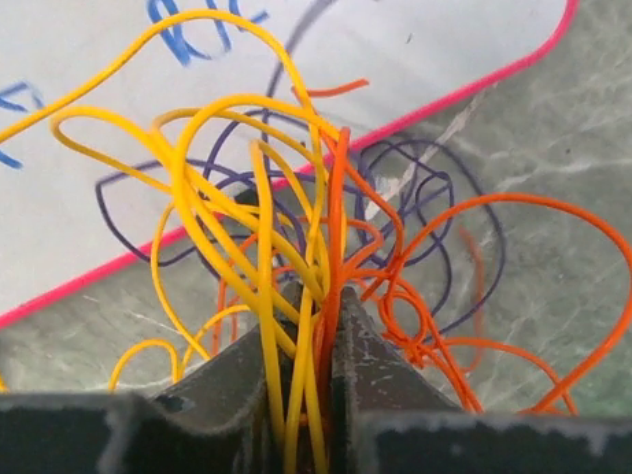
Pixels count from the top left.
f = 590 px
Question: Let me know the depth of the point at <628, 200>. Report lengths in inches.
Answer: That's 12.6 in.

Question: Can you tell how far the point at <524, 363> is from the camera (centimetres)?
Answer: The camera is 30.4 cm from the point at <524, 363>.

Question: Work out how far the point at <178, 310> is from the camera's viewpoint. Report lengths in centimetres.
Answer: Approximately 28.1 cm.

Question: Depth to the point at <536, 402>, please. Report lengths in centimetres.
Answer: 30.3 cm or so.

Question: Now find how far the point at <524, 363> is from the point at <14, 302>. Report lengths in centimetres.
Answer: Approximately 24.0 cm.

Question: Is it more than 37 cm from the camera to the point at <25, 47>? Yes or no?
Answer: no

